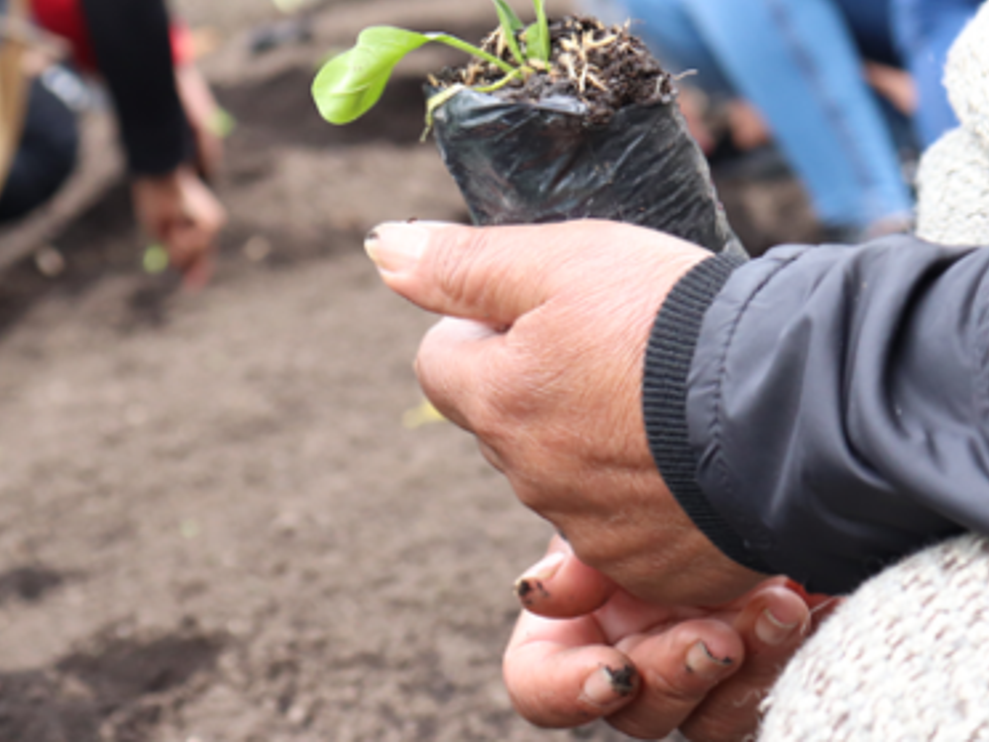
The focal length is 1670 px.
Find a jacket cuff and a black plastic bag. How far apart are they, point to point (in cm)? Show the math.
Jacket cuff: at (676, 397), depth ≈ 48.7 cm
Black plastic bag: at (580, 166), depth ≈ 54.9 cm
Difference across the image ≈ 7.8 cm
Depth difference = 54.9 − 48.7 = 6.2 cm
Straight-line distance = √(difference across the image² + depth difference²) = √(7.8² + 6.2²) = 10.0 cm
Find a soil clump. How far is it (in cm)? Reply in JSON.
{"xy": [575, 70], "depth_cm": 54.5}
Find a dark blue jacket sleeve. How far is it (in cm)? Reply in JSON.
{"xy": [910, 418], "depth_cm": 45.3}
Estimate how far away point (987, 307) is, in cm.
44.8
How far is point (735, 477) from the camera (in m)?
0.478
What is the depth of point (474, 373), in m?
0.546
